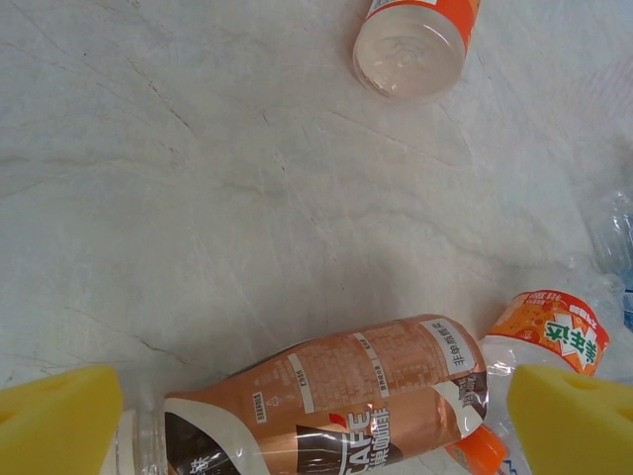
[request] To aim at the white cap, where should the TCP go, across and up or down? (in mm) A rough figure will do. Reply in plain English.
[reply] 69 mm to the left and 60 mm down, then it's aligned.
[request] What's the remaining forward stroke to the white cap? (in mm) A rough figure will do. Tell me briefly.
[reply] 22 mm more.
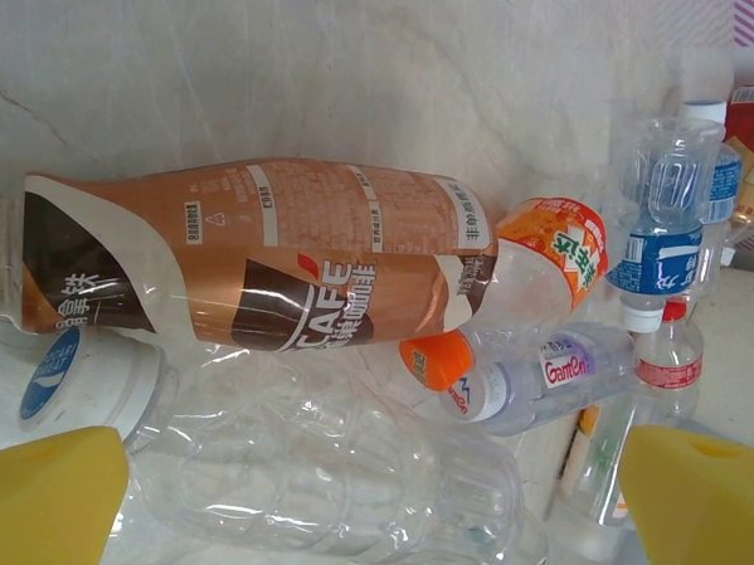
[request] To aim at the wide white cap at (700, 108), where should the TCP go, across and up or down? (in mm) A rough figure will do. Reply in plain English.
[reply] 246 mm to the right and 17 mm up, then it's aligned.
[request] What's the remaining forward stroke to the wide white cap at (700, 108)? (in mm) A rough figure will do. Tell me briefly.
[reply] 307 mm more.
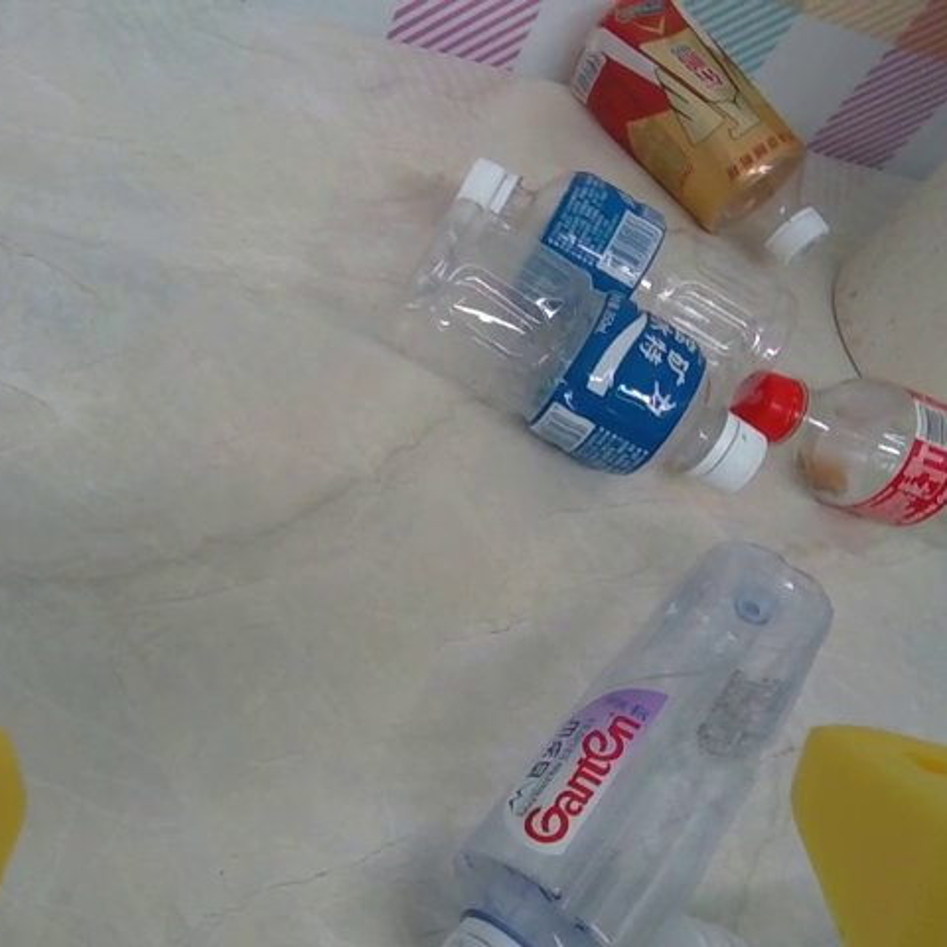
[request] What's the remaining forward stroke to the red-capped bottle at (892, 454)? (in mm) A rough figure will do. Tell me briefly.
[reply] 238 mm more.
